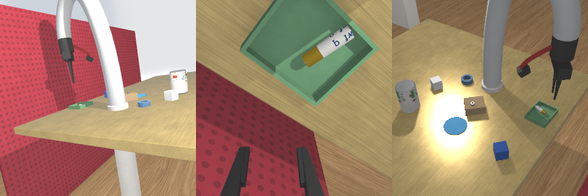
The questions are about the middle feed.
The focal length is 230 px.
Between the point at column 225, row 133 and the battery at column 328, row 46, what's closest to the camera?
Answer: the battery at column 328, row 46
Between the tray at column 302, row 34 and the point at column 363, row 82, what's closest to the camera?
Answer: the tray at column 302, row 34
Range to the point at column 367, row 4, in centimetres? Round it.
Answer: 23 centimetres
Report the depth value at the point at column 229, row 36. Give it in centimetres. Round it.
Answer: 23 centimetres
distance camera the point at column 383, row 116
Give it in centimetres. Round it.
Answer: 30 centimetres
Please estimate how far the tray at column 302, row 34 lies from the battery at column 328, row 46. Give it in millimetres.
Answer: 27 millimetres
